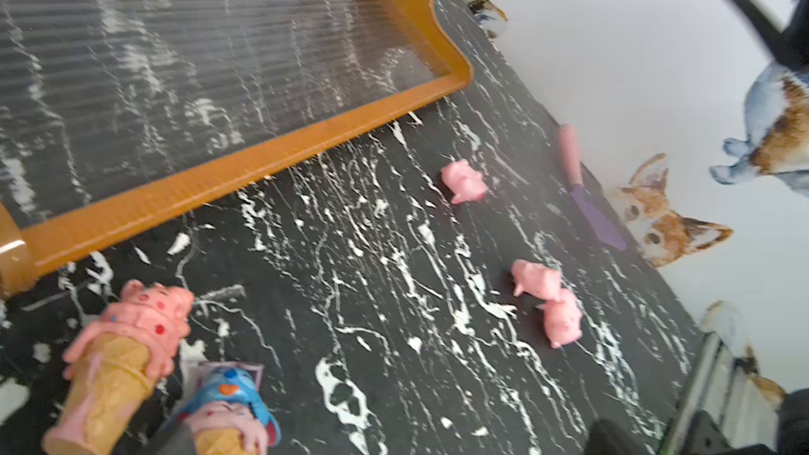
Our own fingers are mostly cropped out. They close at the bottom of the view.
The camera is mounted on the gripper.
The axial distance from the jaws to the pink pig at <461, 178> is 0.326 meters.
With respect to the fingers, the pink pig at <461, 178> is located on the right.
